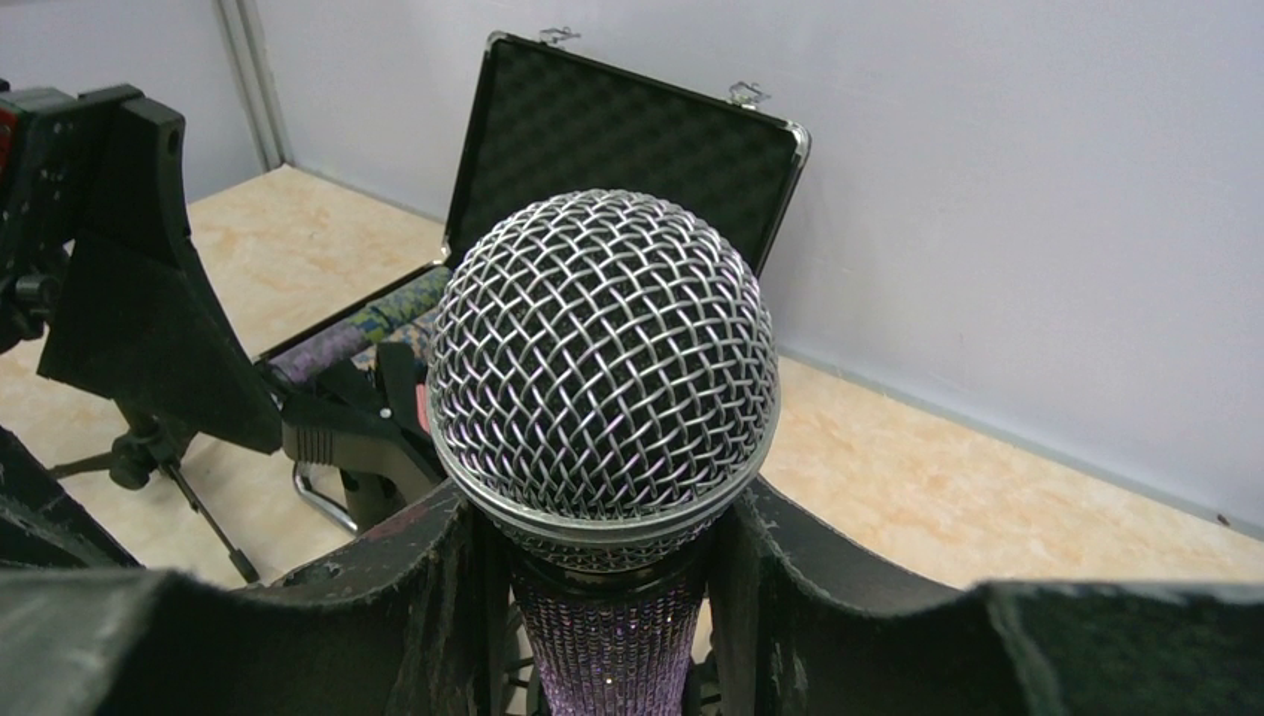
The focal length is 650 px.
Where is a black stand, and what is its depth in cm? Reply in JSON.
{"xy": [146, 451], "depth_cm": 42.0}
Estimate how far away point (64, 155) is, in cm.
17.5
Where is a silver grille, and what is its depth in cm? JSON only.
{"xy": [602, 369], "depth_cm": 7.9}
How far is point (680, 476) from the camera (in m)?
0.084
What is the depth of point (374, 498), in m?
0.248
